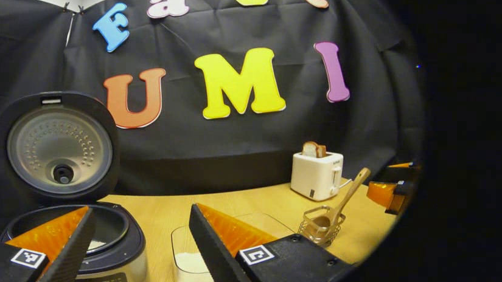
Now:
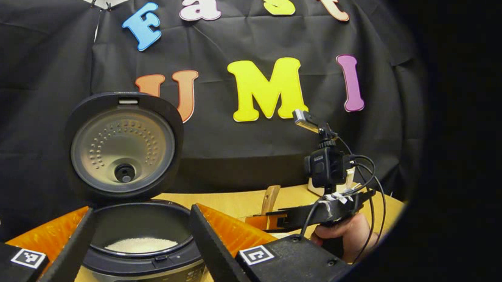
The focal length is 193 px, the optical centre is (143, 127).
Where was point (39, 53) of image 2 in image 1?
[11, 60]
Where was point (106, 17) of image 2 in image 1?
[78, 20]
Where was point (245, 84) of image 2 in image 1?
[214, 79]
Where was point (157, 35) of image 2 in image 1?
[125, 35]
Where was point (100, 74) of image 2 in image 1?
[71, 77]
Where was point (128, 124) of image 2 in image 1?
[57, 124]
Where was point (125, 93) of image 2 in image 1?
[49, 93]
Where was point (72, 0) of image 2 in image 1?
[43, 6]
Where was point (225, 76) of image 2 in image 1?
[193, 72]
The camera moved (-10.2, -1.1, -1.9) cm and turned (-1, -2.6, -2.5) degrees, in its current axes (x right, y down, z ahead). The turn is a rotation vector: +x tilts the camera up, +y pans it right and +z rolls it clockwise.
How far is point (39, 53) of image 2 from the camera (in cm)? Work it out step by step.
Same point in image 1: (11, 60)
Lens distortion: too large to triangulate
Depth ~ 80.1 cm
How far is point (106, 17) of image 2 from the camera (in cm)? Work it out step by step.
Same point in image 1: (78, 20)
Lens distortion: too large to triangulate
Depth ~ 106.5 cm
